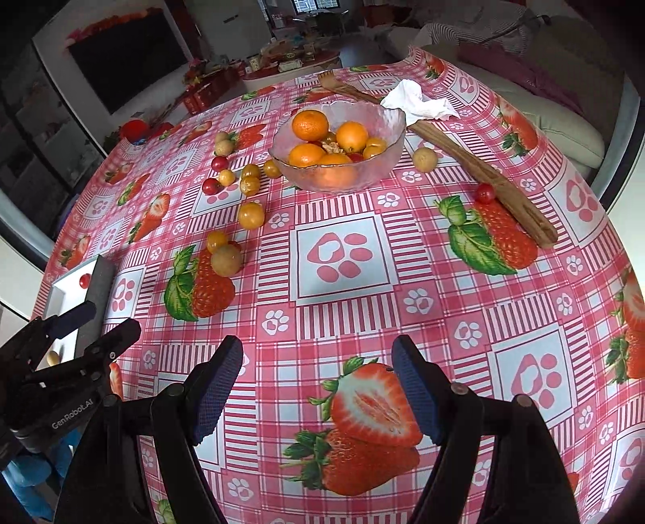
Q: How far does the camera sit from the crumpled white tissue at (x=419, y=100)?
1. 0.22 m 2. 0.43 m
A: 1
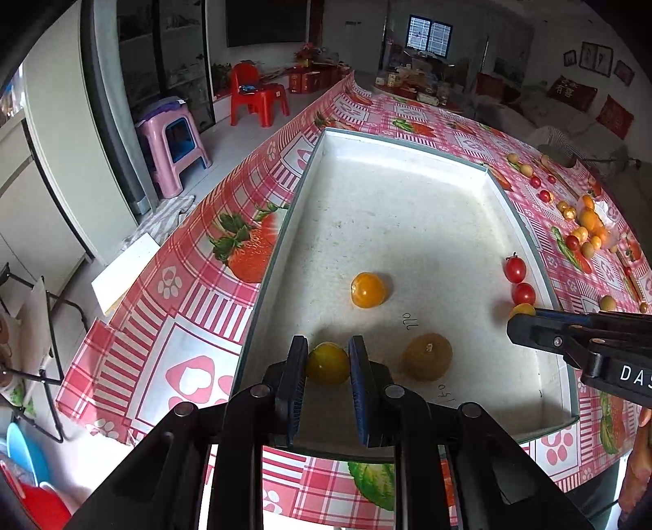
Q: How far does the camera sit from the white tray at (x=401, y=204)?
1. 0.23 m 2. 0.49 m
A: 1
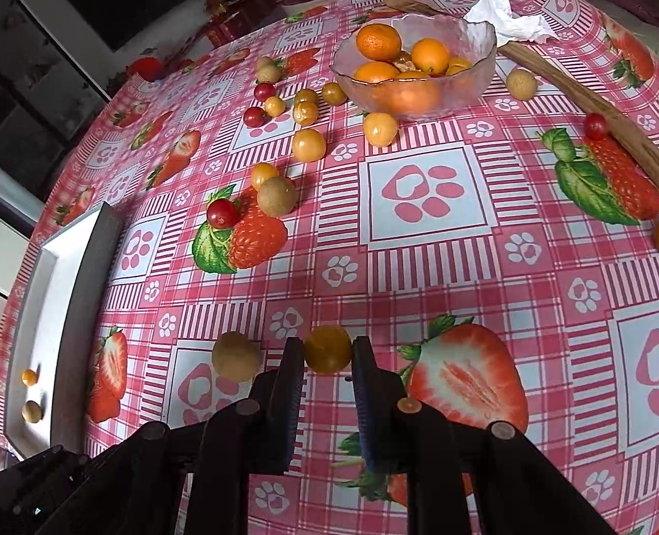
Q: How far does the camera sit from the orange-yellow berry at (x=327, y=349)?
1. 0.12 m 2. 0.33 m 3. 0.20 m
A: 1
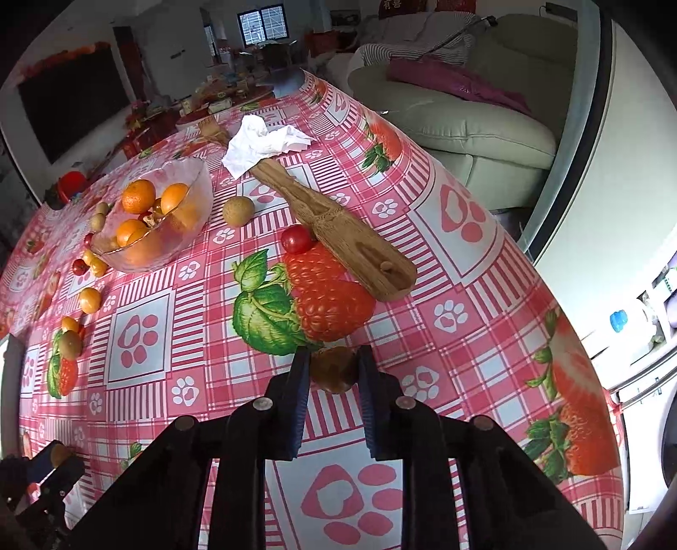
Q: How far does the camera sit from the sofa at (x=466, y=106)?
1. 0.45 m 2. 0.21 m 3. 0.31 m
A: 1
